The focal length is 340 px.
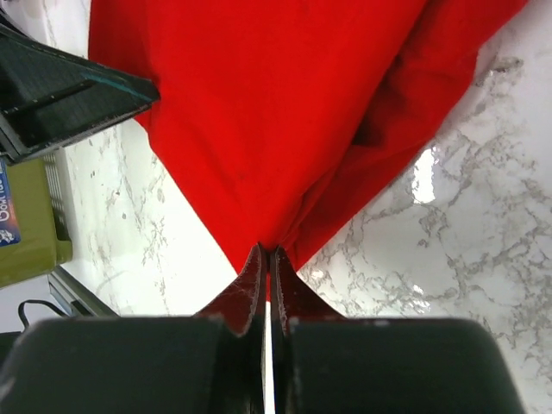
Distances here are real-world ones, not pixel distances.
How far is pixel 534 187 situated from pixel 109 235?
40.2 centimetres

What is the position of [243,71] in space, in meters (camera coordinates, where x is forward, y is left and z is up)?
(0.173, 0.016, 0.070)

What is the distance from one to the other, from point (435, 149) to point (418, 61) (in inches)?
1.25

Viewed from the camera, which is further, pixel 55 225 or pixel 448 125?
pixel 55 225

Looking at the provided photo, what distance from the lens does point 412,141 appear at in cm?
12.2

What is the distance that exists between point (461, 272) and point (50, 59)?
0.757 feet

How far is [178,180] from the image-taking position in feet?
0.77

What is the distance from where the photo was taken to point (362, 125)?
0.13 metres

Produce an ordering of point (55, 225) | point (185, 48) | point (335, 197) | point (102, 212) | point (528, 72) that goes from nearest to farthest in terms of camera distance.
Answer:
1. point (528, 72)
2. point (335, 197)
3. point (185, 48)
4. point (102, 212)
5. point (55, 225)

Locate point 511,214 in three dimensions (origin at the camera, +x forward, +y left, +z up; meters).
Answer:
(0.110, -0.078, -0.002)

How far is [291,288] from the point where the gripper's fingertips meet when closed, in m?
0.05

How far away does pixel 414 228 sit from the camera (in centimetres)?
13.4

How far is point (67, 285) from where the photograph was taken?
0.60m

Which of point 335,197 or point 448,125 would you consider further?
point 335,197

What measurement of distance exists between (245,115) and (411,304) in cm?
12.3

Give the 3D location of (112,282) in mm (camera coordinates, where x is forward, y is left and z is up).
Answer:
(418, 202, -93)

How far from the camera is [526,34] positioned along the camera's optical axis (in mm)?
99

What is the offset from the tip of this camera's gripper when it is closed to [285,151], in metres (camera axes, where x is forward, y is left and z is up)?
(0.015, -0.007, 0.048)

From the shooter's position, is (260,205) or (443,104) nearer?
(443,104)

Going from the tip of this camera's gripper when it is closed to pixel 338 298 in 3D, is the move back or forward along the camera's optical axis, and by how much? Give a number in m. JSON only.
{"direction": "forward", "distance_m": 0.019}

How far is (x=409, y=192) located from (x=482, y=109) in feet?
0.12

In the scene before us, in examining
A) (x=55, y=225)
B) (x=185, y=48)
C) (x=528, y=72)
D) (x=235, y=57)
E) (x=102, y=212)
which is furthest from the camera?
(x=55, y=225)

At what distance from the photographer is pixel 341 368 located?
31 mm

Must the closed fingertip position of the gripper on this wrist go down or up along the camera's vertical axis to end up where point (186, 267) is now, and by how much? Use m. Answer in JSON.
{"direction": "down", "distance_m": 0.028}

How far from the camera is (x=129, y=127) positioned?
304 mm

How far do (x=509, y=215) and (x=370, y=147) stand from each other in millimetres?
52

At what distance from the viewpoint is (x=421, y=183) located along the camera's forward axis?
12.9 cm
